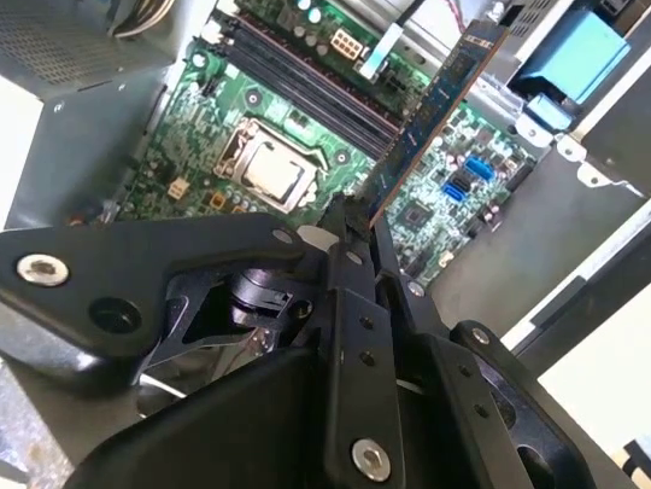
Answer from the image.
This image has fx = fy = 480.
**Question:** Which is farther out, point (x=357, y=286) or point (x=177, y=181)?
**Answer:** I'd go with point (x=177, y=181).

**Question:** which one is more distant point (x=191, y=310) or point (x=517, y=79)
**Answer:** It would be point (x=517, y=79).

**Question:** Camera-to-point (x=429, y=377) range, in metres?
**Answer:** I'd estimate 0.091 metres.

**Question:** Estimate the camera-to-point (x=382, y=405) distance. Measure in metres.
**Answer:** The camera is 0.073 metres from point (x=382, y=405).

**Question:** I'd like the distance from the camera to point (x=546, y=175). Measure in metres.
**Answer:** The camera is 0.323 metres from point (x=546, y=175).

